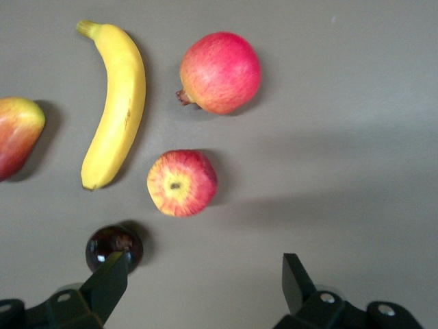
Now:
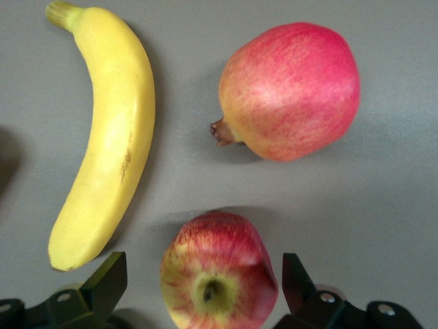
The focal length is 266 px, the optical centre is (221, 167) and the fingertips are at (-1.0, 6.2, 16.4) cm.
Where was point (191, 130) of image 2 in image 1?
[169, 100]
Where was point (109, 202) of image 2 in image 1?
[117, 142]
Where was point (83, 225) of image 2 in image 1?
[102, 157]
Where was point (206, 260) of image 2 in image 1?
[172, 166]
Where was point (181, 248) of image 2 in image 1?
[158, 160]
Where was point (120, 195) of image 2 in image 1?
[124, 137]
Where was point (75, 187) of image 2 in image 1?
[97, 133]
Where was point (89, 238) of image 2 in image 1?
[106, 165]
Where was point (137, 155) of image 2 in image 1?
[134, 113]
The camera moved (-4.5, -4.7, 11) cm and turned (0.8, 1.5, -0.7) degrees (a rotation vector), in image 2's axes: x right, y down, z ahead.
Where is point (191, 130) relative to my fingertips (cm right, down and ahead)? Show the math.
Match in image 1: (169, 100)
Lens distortion: small
Corrected for the turn = (169, 100) rotated by (-0.8, -1.5, 0.7) degrees = (163, 103)
Shift in x = 163 - 191 = -28 px
Pixels from centre = 163 - 221 = -58 px
Depth = (focal length * move right - pixels from centre * move ahead) / shift = (266 * (-4.5) - (-58) * 11) / (-28) = (-1197 - (-638)) / (-28) = -559 / (-28) = 20.0 cm
Right of the camera = (x - centre x) * depth / focal length = (191 - 221) * 20.0 / 266 = -2.3 cm
Down from the camera = (y - centre y) * depth / focal length = (130 - 167) * 20.0 / 266 = -2.8 cm
Offset = (right, down, depth) - fingertips = (-2.3, -2.8, 20.0) - (-1.0, 6.2, 16.4) = (-1.3, -9.0, 3.6) cm
Would closing now pinch that exact spot? no
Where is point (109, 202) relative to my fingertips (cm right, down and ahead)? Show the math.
Match in image 1: (117, 142)
Lens distortion: small
Corrected for the turn = (117, 142) rotated by (-0.8, -1.5, 0.7) degrees = (109, 144)
Shift in y = 144 - 202 = -58 px
Pixels from centre = 144 - 167 = -23 px
Depth = (focal length * move down - pixels from centre * move ahead) / shift = (266 * (-4.7) - (-23) * 11) / (-58) = (-1250.2 - (-253)) / (-58) = -997.2 / (-58) = 17.2 cm
Right of the camera = (x - centre x) * depth / focal length = (109 - 221) * 17.2 / 266 = -7.2 cm
Down from the camera = (y - centre y) * depth / focal length = (202 - 167) * 17.2 / 266 = 2.3 cm
Offset = (right, down, depth) - fingertips = (-7.2, 2.3, 17.2) - (-1.0, 6.2, 16.4) = (-6.2, -3.9, 0.8) cm
Would closing now pinch that exact spot? no
